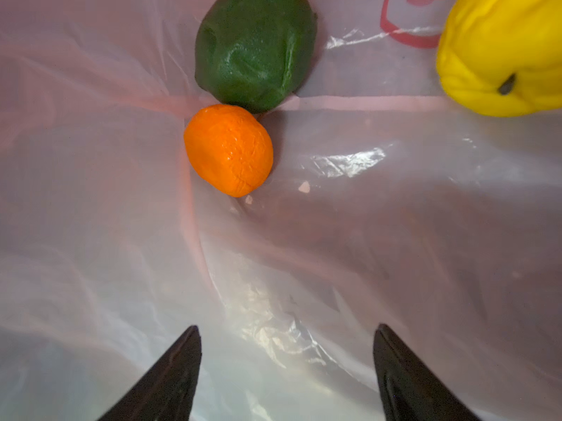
**To push the yellow fruit seen at (530, 54) away from the orange fruit seen at (228, 150), should I put my hand on the left or right side of the yellow fruit seen at (530, 54), as seen from the camera?**
left

**If I exchange the positions of the yellow fruit seen at (530, 54) and the dark green fruit seen at (255, 54), which way does the yellow fruit seen at (530, 54) travel in this photo, right or left?**
left

**After turning the picture upside down, would the yellow fruit seen at (530, 54) end up nearer the top edge than the orange fruit seen at (228, 150)?**
no

